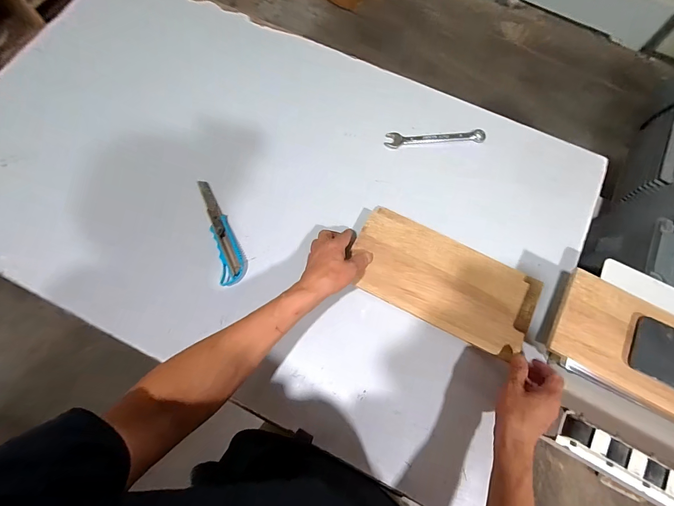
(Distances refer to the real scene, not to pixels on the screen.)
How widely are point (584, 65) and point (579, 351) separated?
2.21 meters

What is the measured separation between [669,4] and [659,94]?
0.60 m

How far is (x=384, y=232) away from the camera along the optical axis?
579 millimetres

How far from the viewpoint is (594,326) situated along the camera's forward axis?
17.46 inches

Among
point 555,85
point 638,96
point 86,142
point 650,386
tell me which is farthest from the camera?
point 555,85

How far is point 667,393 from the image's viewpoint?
410 millimetres

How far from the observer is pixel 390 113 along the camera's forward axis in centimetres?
74.0

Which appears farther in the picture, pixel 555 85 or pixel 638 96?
pixel 555 85

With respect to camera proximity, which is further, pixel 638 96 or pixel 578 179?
pixel 638 96

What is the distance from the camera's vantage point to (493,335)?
0.50 m

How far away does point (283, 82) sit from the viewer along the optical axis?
30.12 inches

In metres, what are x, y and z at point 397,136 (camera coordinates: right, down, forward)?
(0.123, -0.228, 0.668)

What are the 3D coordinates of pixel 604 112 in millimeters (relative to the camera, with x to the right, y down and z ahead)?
(1380, -719, 1673)

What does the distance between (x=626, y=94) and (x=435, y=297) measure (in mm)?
1969

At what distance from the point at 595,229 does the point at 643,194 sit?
0.354 feet

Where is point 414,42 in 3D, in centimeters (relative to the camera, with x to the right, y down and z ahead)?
(48.9, -128.9, 209.5)

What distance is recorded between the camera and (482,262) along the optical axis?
54.2 cm

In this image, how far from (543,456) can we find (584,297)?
1178 millimetres

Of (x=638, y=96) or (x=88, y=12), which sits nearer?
(x=88, y=12)

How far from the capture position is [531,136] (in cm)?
66.0

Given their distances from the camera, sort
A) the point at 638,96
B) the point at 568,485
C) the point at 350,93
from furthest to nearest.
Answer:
the point at 638,96, the point at 568,485, the point at 350,93

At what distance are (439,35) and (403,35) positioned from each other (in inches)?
8.53

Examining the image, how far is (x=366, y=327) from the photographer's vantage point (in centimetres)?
55.8
